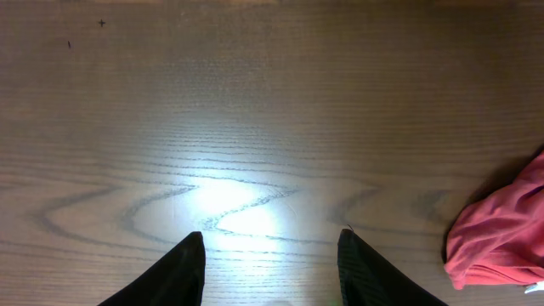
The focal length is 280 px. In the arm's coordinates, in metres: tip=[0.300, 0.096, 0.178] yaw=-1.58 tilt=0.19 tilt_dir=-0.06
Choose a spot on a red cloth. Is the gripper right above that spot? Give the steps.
Red cloth: pixel (495, 236)
Spot straight below the gripper: (268, 142)
Offset right in the picture ≈ 0.234 m
Offset up in the picture ≈ -0.094 m
Picture right, in the arm's axes = (cos(yaw), sin(yaw)) = (cos(-1.58), sin(-1.58)) = (-0.009, -1.000)
Picture up, in the arm's axes = (-sin(yaw), cos(yaw)) = (1.000, -0.009)
Move = offset right × picture right + offset up × picture up = 0.234 × (-0.009, -1.000) + (-0.094) × (1.000, -0.009) = (-0.096, -0.233) m
New position = tip + move = (0.300, 0.096) + (-0.096, -0.233) = (0.204, -0.137) m
Length of the move = √((-0.096)² + (-0.233)²) = 0.252 m
Lined up (within 0.02 m)? 0.252 ≥ 0.02, so no
